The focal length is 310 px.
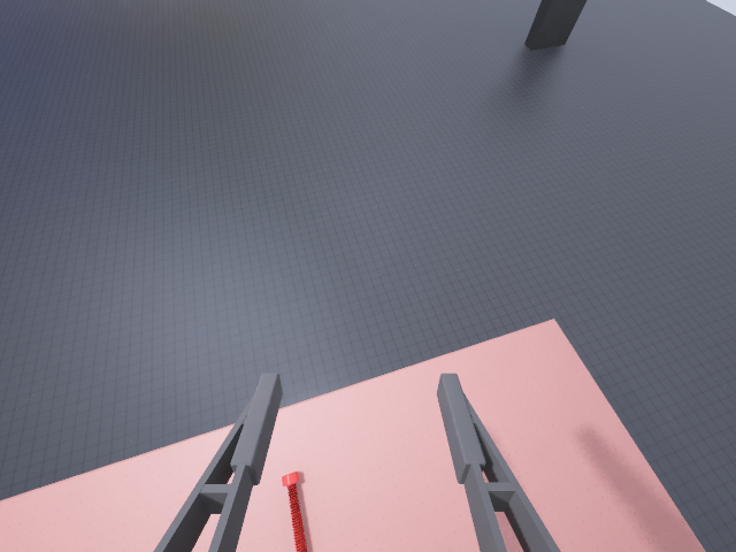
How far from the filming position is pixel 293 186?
161.9 cm

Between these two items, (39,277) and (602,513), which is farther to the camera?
(39,277)

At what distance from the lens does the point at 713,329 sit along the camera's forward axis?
1.269m

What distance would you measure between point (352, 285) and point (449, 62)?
193.5 cm

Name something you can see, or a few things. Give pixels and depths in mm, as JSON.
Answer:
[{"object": "bolt", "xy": [294, 511], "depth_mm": 274}]

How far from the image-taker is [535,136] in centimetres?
185.2

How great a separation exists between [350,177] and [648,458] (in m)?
1.656

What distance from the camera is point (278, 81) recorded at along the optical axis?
6.862ft

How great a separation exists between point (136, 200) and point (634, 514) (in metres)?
1.986

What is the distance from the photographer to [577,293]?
133.9 cm

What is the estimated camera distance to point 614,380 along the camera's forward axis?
1.163 metres

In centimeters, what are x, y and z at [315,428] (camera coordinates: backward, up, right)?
(-31.7, -15.6, -5.3)

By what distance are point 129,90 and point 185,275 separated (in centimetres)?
156.5

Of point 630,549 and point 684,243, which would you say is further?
point 684,243

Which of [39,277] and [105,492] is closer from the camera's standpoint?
[105,492]

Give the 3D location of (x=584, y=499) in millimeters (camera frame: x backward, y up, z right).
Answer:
(-291, -210, 203)

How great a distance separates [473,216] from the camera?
5.052ft

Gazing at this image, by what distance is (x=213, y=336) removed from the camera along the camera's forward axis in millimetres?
1220
